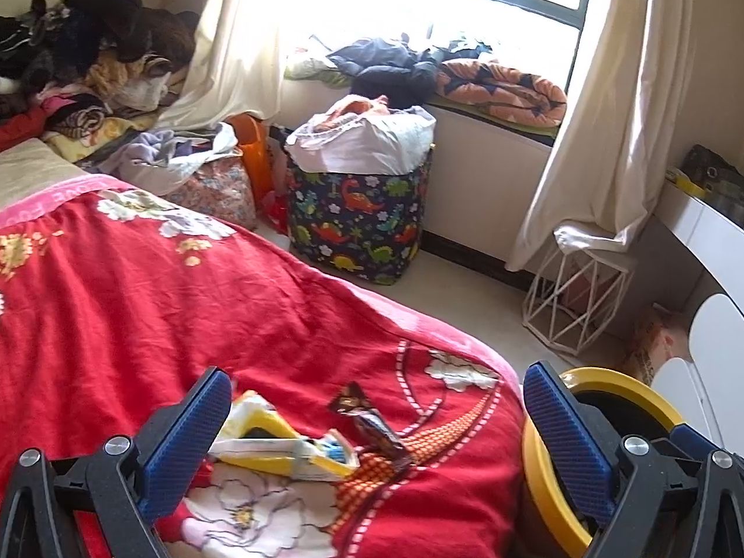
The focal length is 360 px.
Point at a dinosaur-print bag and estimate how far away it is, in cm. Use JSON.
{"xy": [355, 223], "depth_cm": 121.2}
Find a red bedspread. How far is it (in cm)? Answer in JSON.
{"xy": [75, 319], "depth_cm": 24.9}
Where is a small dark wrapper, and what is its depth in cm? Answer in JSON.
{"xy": [351, 403], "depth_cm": 27.7}
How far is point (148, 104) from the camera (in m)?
1.25
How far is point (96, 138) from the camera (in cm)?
110.4
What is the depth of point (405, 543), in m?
0.19
